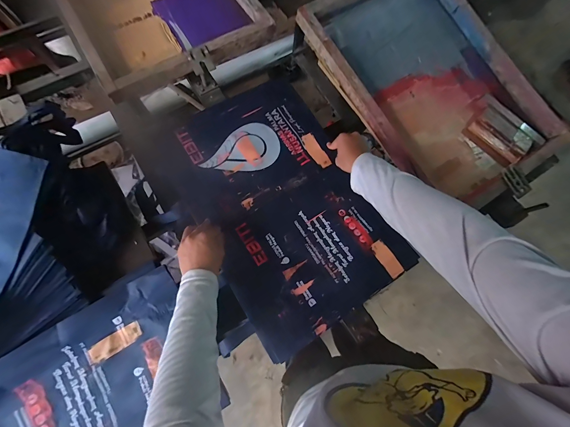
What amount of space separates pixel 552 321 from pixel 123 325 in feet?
2.153

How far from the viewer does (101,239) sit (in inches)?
20.81

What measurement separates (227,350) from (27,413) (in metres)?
0.372

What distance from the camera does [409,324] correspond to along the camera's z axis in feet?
4.761

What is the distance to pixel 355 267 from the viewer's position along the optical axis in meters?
0.589

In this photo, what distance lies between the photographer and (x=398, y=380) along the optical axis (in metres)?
0.380

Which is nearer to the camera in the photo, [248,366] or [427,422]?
[427,422]

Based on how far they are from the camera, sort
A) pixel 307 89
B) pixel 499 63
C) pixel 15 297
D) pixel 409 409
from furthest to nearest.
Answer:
pixel 307 89 → pixel 499 63 → pixel 15 297 → pixel 409 409

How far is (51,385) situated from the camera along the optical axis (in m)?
0.486

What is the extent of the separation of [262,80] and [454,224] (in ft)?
5.856

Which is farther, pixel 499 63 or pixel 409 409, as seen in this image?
pixel 499 63

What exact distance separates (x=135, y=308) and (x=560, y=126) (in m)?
1.155

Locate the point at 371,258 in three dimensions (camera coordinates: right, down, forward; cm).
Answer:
(20.0, 10.5, 59.9)

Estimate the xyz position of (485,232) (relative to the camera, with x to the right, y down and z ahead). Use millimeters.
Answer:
(258, 25, 334)

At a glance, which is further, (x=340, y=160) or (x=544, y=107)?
(x=544, y=107)

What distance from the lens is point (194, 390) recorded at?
33.4cm

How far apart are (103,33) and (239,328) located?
32.05 inches

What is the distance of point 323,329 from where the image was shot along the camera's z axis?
546 mm

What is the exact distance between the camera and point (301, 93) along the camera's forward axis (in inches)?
69.02

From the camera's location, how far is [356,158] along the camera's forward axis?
1.741ft

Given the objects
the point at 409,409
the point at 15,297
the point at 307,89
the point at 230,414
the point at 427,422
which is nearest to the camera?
the point at 427,422

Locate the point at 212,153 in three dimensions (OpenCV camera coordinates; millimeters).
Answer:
(-178, -148, 638)

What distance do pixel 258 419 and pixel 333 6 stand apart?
167.3 centimetres
